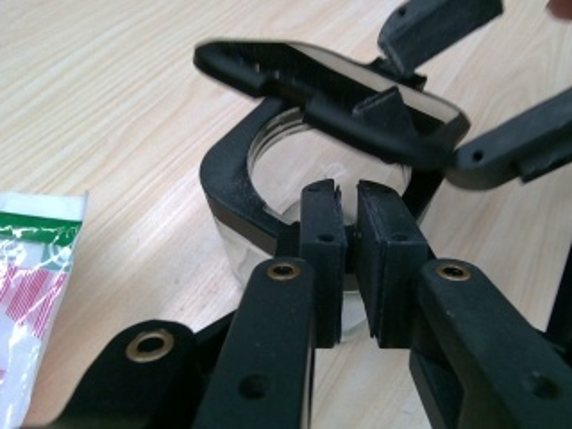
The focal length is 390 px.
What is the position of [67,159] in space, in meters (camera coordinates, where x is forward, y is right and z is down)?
(0.250, -0.134, -0.034)

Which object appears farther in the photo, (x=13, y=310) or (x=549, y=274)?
(x=549, y=274)

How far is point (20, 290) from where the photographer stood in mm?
161

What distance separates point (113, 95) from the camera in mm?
283

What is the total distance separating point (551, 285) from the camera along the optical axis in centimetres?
19.2

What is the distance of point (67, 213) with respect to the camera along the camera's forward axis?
0.172 m

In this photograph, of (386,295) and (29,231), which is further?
(29,231)

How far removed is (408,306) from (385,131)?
6.5 cm

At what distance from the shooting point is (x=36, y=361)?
0.497ft

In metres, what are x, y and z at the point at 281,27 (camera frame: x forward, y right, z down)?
(0.326, -0.003, -0.157)

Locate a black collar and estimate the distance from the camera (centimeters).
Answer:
(227, 188), 12.3 centimeters

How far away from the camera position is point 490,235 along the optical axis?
0.688ft

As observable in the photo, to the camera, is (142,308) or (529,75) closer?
(142,308)

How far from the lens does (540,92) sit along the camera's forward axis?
275mm

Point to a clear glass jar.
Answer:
[335, 168]

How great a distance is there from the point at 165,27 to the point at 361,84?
0.841ft

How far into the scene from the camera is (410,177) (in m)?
0.138

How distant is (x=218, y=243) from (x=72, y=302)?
7.5 centimetres

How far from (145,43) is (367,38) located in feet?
0.584
